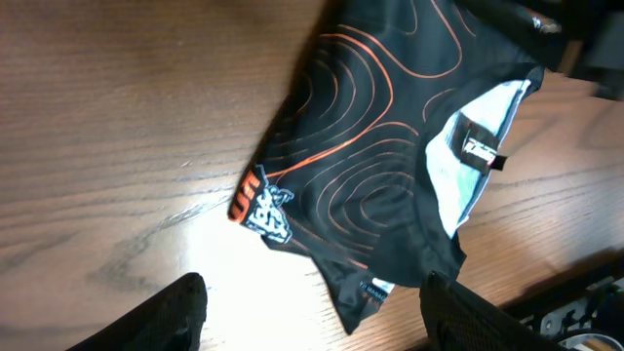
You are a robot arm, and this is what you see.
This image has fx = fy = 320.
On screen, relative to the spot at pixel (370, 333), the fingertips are higher.
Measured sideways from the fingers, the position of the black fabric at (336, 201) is 1.6 cm right.
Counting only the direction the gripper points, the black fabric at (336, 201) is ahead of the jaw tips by 11.9 cm.
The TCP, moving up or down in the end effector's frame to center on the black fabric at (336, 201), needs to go 4.0 cm down.
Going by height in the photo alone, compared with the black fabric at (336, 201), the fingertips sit lower.
